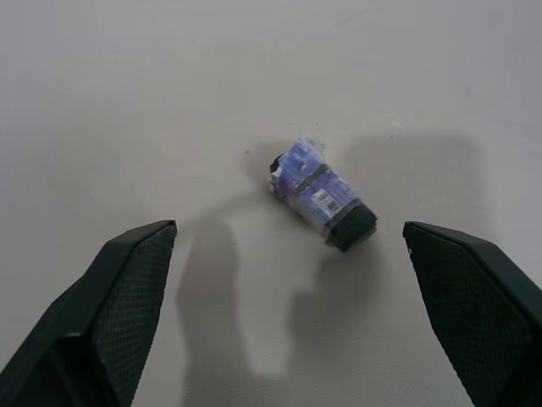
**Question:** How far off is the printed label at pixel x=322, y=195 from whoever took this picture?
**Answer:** 4.1 inches.

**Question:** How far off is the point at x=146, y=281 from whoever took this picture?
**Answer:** 3.1 inches.

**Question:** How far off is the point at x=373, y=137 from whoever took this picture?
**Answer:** 5.0 inches.

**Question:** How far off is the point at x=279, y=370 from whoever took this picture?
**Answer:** 4.0 inches.

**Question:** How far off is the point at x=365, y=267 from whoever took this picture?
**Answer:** 4.3 inches.

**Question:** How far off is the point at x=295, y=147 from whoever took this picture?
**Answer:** 4.3 inches.

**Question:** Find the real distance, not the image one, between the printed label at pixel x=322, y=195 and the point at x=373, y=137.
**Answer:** 1.6 inches.

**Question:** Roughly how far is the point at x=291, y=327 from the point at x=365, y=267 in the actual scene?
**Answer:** 1.2 inches.

